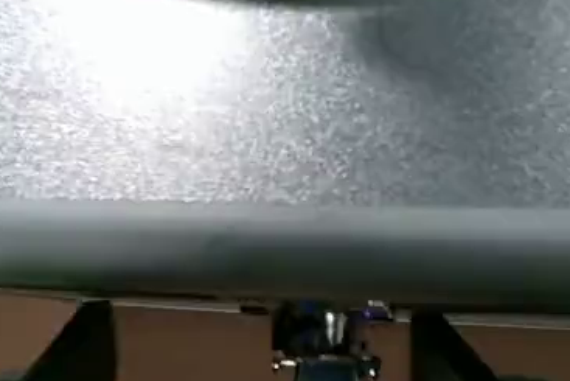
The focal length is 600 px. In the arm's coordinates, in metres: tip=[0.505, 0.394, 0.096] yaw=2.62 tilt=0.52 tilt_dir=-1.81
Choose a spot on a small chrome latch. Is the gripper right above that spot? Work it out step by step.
Small chrome latch: pixel (328, 380)
Spot straight below the gripper: (268, 314)
Error right in the picture ≈ 0.017 m
Error up in the picture ≈ -0.015 m
Picture right, in the arm's axes = (cos(yaw), sin(yaw)) = (cos(2.62), sin(2.62)) = (-0.867, 0.498)
Picture up, in the arm's axes = (-sin(yaw), cos(yaw)) = (-0.498, -0.867)
Move = error right × picture right + error up × picture up = 0.017 × (-0.867, 0.498) + (-0.015) × (-0.498, -0.867) = (-0.007, 0.021) m
Goal = tip + move = (0.505, 0.394) + (-0.007, 0.021) = (0.498, 0.415) m
Length of the move = √((-0.007)² + 0.021²) = 0.022 m
Lined up (within 0.02 m)? 0.022 ≥ 0.02, so no
